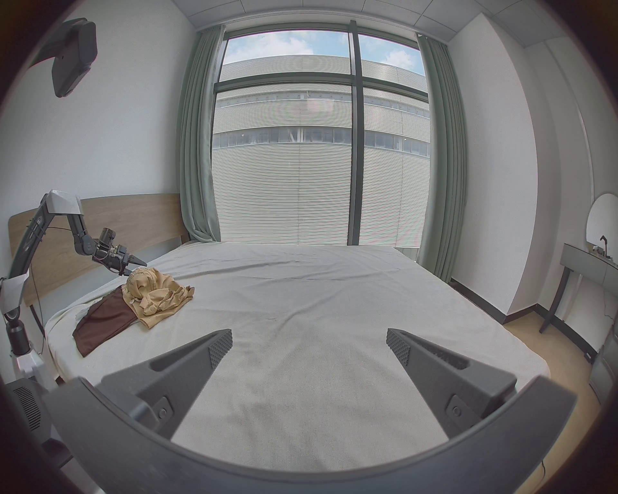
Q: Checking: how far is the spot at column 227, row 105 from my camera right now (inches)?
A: 48.3 in, roughly.
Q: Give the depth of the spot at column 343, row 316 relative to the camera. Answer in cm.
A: It's roughly 54.6 cm from the lens.
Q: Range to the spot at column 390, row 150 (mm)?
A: Its depth is about 1295 mm.
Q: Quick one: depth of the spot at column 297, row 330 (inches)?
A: 18.9 in from the camera.
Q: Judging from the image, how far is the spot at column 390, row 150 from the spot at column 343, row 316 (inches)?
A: My estimate is 58.5 in.
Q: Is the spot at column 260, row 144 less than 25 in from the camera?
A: No
